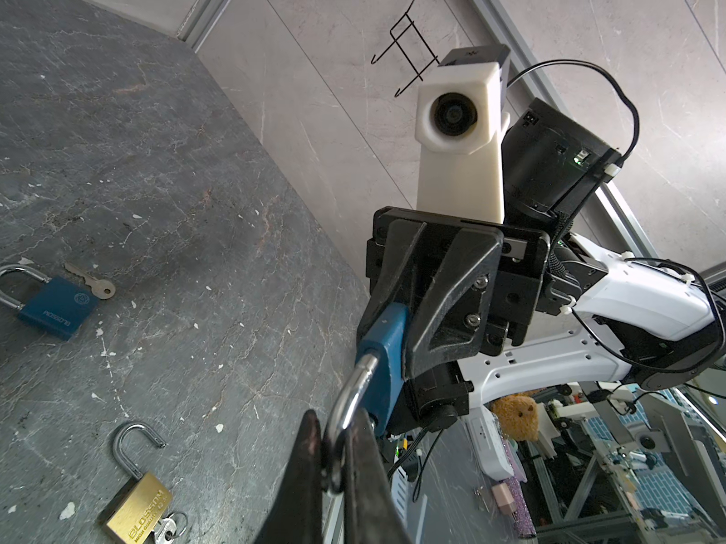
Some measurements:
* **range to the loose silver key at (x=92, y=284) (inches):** 10
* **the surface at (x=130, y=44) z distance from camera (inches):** 17
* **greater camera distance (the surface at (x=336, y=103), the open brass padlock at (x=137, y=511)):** surface at (x=336, y=103)
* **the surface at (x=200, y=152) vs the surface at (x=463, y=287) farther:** surface at (x=200, y=152)
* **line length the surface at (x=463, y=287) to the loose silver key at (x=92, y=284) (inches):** 12
